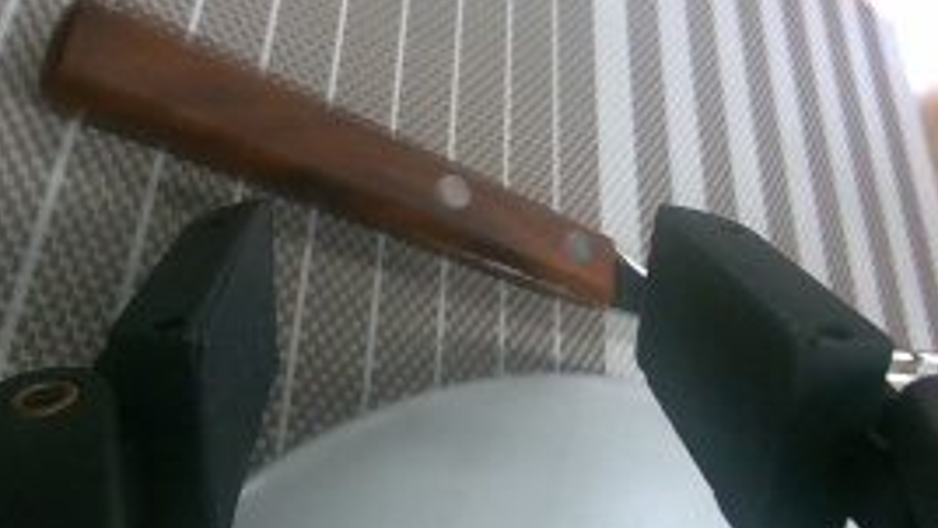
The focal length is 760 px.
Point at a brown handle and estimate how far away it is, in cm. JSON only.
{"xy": [162, 89], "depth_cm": 11.3}
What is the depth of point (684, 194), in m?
0.177
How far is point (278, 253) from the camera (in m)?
0.120
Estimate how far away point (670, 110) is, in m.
0.186
